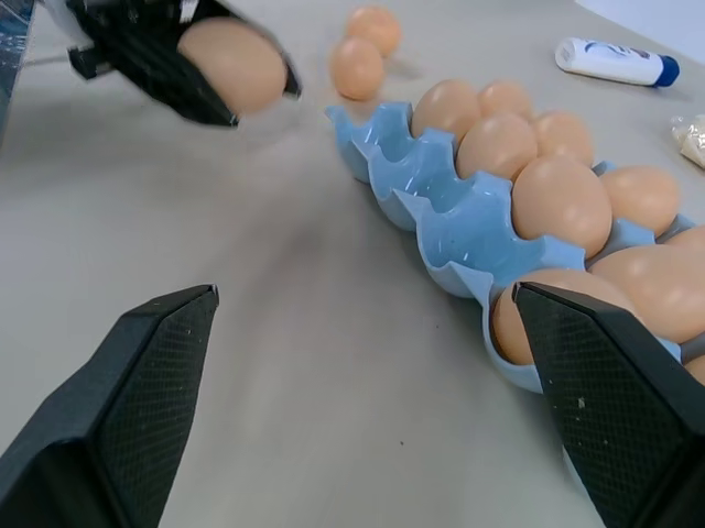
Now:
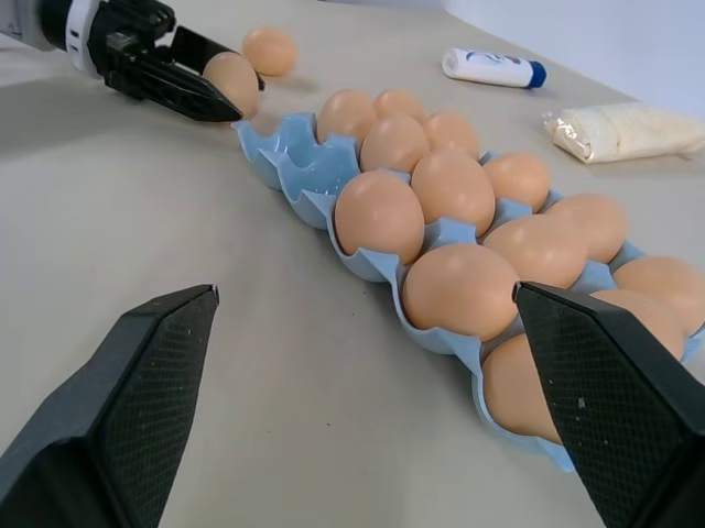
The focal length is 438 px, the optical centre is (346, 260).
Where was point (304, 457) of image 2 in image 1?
[364, 484]
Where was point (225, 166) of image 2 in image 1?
[313, 153]
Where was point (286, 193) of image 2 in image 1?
[374, 189]
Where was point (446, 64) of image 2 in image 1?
[560, 55]
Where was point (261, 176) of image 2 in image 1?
[349, 167]
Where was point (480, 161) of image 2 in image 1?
[595, 171]
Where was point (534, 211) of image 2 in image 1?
[656, 238]
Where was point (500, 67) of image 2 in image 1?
[624, 61]
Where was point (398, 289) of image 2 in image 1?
[489, 314]
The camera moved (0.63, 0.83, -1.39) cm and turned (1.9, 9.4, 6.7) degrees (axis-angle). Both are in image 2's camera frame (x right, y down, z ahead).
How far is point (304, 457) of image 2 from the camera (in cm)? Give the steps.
Match in image 1: (364, 484)
Lens distortion: small
Without the rotation = (364, 484) rotated by (-1.9, -9.4, -6.7) degrees = (319, 504)
Parallax in y = 504 - 457 = 47 px
Pixels from centre = 504 - 260 = 244 px
Depth = (focal length × move down - pixels from centre × move ahead) / parallax = (438 × 0.83 - 244 × (-1.39)) / 47 = (363.54 - (-339.16)) / 47 = 702.7 / 47 = 15.0 cm
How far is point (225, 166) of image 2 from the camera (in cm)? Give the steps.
Match in image 1: (313, 153)
Lens distortion: small
Without the rotation = (313, 153) rotated by (-1.9, -9.4, -6.7) degrees = (228, 174)
Parallax in y = 174 - 166 = 8 px, too small to triangulate
Estimated depth ≈ 27.7 cm
